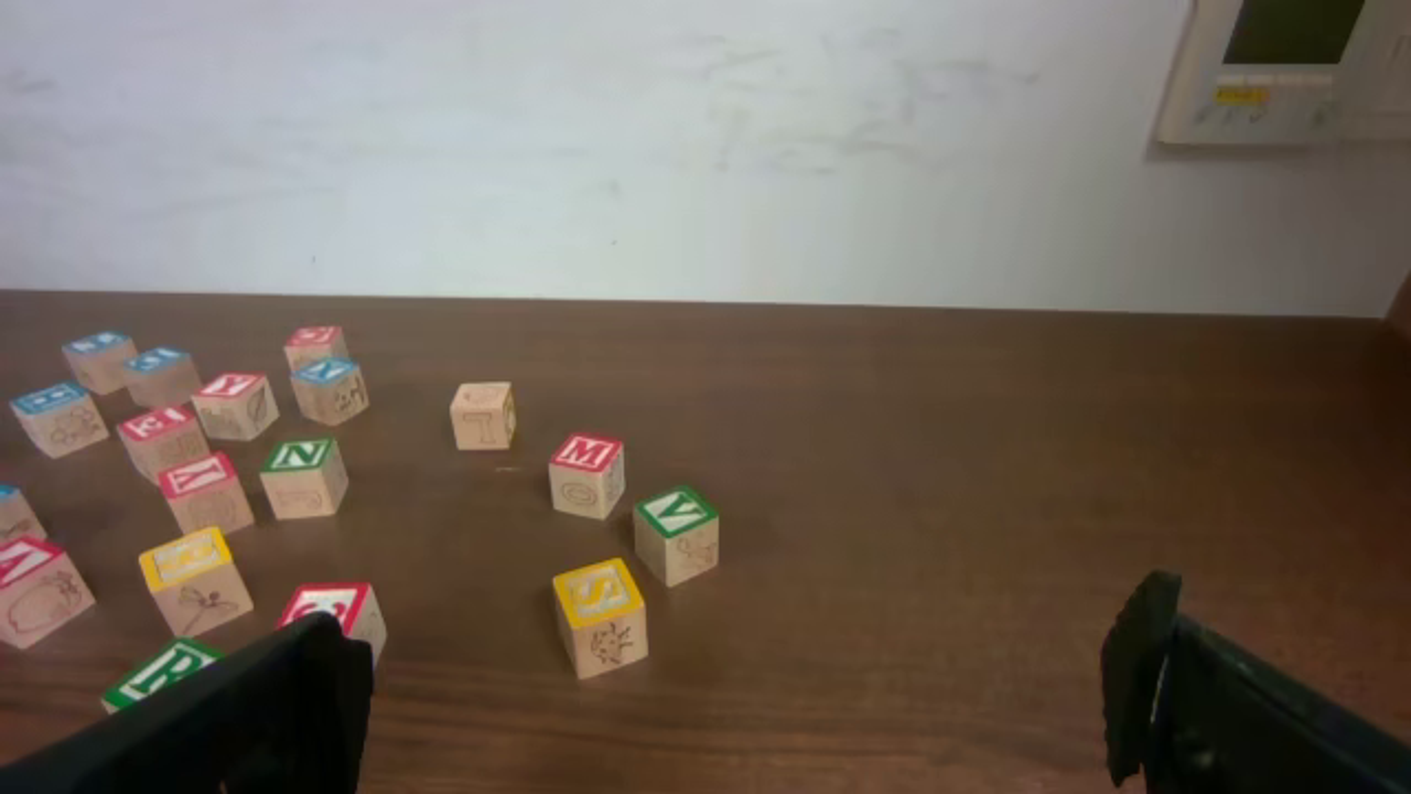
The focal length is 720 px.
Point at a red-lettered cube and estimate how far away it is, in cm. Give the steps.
Position in the image: (47, 596)
Opposite edges: (47, 543), (47, 634)
Apparent size = 634 − 543 = 91 px
Actual size ≈ 3.9 cm
Distance = focal length × actual size / apparent size = 720 × 3.9 / 91 = 30.9 cm
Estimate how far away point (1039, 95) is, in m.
0.535
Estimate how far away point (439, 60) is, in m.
0.532
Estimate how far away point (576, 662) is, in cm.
28.6
